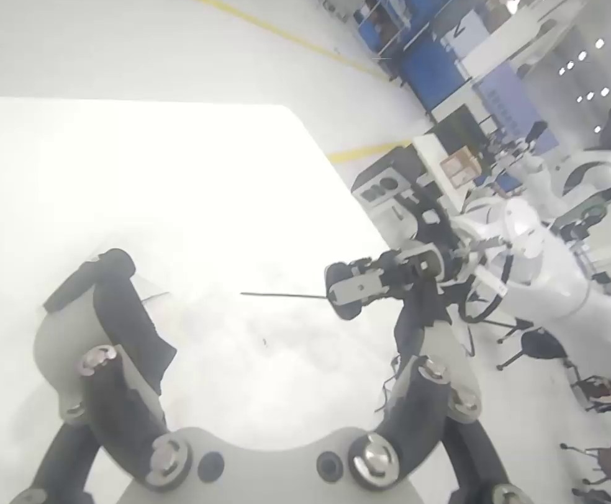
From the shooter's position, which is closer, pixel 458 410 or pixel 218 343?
pixel 458 410

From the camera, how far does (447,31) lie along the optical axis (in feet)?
15.818

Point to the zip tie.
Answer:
[284, 295]

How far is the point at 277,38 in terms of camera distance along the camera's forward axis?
107.74 inches

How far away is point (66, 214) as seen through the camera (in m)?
0.265

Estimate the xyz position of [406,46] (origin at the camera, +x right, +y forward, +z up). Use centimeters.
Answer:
(157.9, 492.9, 329.2)

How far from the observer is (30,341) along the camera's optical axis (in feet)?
0.664

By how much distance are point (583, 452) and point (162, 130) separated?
16.146 ft

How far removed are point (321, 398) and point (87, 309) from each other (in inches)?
14.48

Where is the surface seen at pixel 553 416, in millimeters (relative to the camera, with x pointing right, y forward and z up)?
(2810, 3376, -1911)

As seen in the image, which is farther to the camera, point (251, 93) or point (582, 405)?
point (582, 405)

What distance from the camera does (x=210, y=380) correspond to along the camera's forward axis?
0.940 feet

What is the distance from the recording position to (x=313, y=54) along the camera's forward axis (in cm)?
325.1

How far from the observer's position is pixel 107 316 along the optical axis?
8.1 centimetres

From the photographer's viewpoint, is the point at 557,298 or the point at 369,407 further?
the point at 369,407

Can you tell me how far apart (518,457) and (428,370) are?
3.292m

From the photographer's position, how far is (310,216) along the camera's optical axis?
0.579m

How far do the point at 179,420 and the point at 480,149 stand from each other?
3.203 meters
